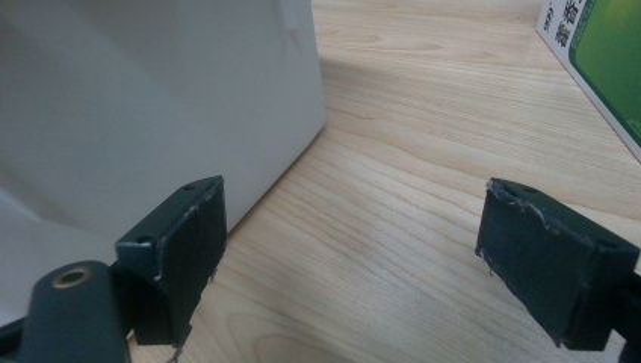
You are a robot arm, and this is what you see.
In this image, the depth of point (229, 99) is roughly 12 centimeters.
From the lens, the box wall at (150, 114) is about 10 centimeters away.
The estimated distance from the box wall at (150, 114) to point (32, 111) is 3 centimeters.
